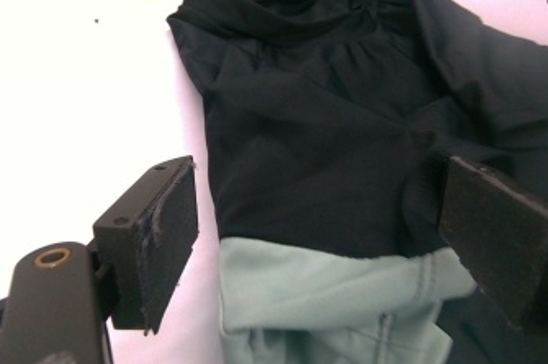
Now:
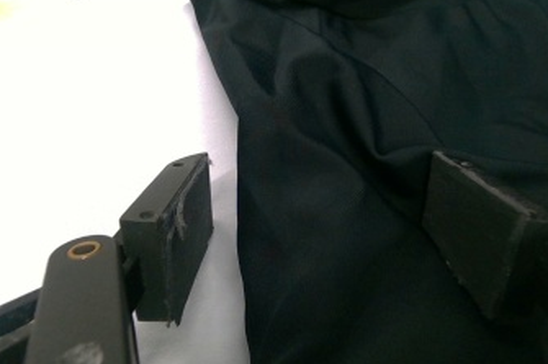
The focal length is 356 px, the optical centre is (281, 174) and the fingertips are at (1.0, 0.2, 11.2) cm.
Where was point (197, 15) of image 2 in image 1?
[175, 39]
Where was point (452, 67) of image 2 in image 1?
[339, 80]
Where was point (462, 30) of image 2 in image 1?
[342, 60]
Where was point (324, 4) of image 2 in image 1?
[260, 36]
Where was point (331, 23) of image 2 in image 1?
[264, 49]
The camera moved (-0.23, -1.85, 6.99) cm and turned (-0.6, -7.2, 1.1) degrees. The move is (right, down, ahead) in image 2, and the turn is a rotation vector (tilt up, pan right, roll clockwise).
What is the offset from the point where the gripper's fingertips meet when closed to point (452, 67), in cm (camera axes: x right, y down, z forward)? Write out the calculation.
In image 1: (339, 80)
Lens distortion: small
With the camera's turn undone = (339, 80) rotated by (0.6, 7.2, -1.1) degrees = (384, 72)
Shift in x = 384 - 452 = -68 px
Pixels from centre = 384 - 281 = 103 px
Depth = (focal length × move right - pixels from centre × move ahead) / shift = (356 × (-0.23) - 103 × 6.99) / (-68) = (-81.88 - 719.97) / (-68) = -801.85 / (-68) = 11.8 cm
Right of the camera = (x - centre x) × depth / focal length = (452 - 281) × 11.8 / 356 = 5.7 cm
Down from the camera = (y - centre y) × depth / focal length = (67 - 174) × 11.8 / 356 = -3.5 cm
From the fingertips = (right, down, depth) - fingertips = (5.7, -3.5, 11.8) - (1.0, 0.2, 11.2) = (4.7, -3.7, 0.6) cm
Between the fingers? no
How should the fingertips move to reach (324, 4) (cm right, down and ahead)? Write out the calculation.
In image 1: (260, 36)
Lens distortion: small, but the point shifts too little to triangulate reliably
Depth ≈ 12.5 cm
Right of the camera = (x - centre x) × depth / focal length = (324 - 281) × 12.5 / 356 = 1.5 cm
Down from the camera = (y - centre y) × depth / focal length = (4 - 174) × 12.5 / 356 = -6.0 cm
From the fingertips = (right, down, depth) - fingertips = (1.5, -6.0, 12.5) - (1.0, 0.2, 11.2) = (0.5, -6.2, 1.3) cm
Between the fingers? no
